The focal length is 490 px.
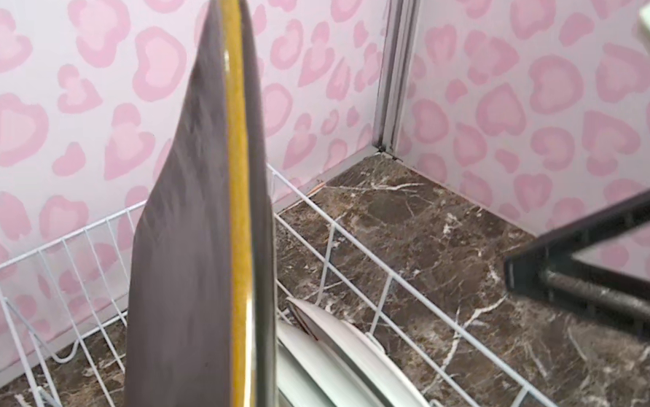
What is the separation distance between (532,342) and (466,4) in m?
0.436

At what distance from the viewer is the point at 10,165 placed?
17.34 inches

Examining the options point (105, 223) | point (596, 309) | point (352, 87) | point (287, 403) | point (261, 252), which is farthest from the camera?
point (352, 87)

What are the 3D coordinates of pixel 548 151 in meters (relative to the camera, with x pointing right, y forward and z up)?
(0.303, 0.750, 0.064)

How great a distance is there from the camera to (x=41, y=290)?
51.3 centimetres

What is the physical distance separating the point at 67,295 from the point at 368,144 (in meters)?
0.554

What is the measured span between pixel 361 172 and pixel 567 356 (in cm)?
37.9

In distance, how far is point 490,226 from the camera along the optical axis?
0.728 metres

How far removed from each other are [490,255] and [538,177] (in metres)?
0.161

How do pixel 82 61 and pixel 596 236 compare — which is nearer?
pixel 596 236

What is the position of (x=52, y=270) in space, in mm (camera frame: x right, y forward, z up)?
(-313, 517, -72)

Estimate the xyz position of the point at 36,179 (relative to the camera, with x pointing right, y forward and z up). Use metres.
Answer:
(-0.296, 0.464, 0.024)

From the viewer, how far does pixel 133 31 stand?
48.9 cm

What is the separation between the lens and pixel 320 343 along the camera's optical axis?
344 millimetres

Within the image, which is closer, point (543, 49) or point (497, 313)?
point (497, 313)

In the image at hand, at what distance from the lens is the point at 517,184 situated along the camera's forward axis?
79.7 centimetres

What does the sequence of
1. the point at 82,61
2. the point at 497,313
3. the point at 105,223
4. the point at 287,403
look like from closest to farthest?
the point at 287,403 < the point at 82,61 < the point at 105,223 < the point at 497,313

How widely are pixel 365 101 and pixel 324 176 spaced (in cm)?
13.5

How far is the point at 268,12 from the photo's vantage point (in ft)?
2.010

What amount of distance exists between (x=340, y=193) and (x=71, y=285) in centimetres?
40.7

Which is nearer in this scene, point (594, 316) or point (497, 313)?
point (594, 316)

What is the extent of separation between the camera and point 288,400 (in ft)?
0.985

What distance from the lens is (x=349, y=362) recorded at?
0.331 m
